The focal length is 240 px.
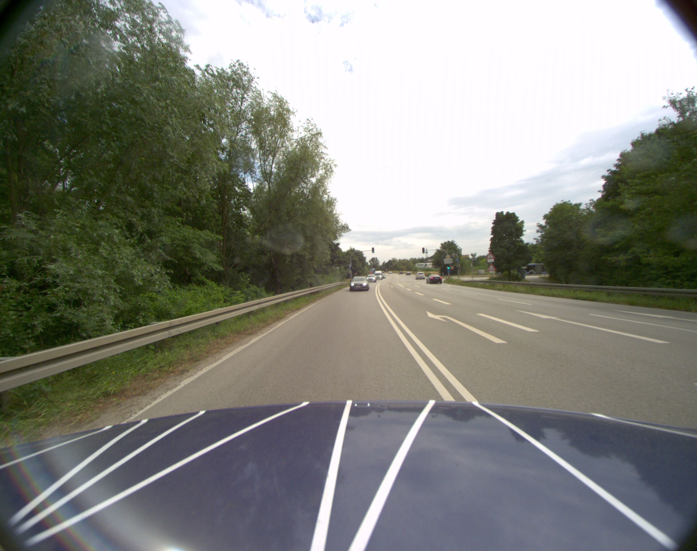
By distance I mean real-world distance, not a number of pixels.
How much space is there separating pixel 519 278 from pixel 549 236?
30.1ft

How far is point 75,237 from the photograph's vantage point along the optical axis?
6096mm

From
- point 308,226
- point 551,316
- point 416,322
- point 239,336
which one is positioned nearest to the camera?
point 239,336

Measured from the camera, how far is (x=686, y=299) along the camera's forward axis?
954cm

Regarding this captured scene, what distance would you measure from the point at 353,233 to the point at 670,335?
24.5m

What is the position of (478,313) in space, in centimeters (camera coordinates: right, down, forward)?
(542, 147, 1034)

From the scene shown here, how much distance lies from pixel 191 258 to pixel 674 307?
800 inches

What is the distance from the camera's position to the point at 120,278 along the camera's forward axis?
6.63 meters

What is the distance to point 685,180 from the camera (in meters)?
10.4

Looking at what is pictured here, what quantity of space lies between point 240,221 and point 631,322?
22.2 metres

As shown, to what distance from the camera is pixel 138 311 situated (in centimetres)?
692

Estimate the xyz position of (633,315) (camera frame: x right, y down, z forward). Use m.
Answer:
(10.47, 1.39, 9.04)

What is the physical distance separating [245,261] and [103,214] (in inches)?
575

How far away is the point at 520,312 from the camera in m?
10.2

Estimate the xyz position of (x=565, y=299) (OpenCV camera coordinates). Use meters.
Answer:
(12.74, 1.27, 14.48)

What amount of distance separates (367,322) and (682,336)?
26.7ft

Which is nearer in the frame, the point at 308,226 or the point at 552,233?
the point at 308,226

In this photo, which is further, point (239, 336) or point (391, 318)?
point (391, 318)

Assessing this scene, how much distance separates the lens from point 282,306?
38.5 ft

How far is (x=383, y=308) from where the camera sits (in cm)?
1217

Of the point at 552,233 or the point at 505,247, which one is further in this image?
the point at 505,247

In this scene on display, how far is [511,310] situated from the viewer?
10.8m

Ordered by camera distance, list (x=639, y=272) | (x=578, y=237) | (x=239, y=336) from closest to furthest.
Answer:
(x=239, y=336) < (x=639, y=272) < (x=578, y=237)
